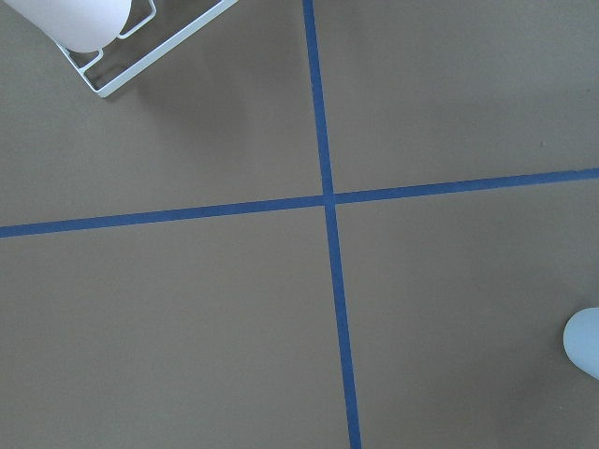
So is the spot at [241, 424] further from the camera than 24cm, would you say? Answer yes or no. yes
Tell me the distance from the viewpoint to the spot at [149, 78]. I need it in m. I'd estimate 0.415m.
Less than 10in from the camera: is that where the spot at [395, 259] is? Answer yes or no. no
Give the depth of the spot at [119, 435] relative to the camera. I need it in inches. Estimated at 15.2in.
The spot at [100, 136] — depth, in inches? Its depth is about 16.1in.
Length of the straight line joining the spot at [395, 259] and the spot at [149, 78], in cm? Just about 28.8cm.
